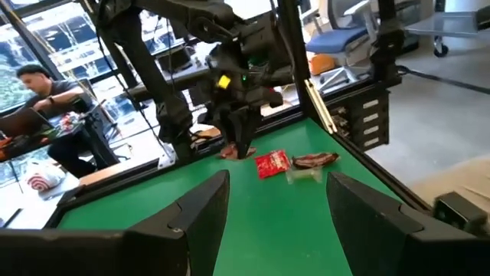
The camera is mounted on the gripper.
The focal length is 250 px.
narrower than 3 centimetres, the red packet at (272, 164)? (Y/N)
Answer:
N
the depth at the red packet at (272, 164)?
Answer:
0.549 metres
